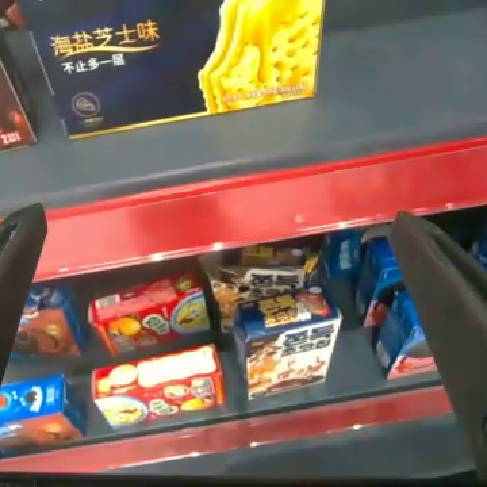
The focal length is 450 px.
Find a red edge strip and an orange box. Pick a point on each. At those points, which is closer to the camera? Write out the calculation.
Red edge strip: pixel (190, 218), depth ≈ 25.6 cm
Orange box: pixel (148, 390), depth ≈ 50.0 cm
Comparison: 25.6 < 50.0
Closer to the camera: red edge strip
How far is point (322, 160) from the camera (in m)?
0.26
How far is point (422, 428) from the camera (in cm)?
56.6
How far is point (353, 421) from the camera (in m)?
0.56
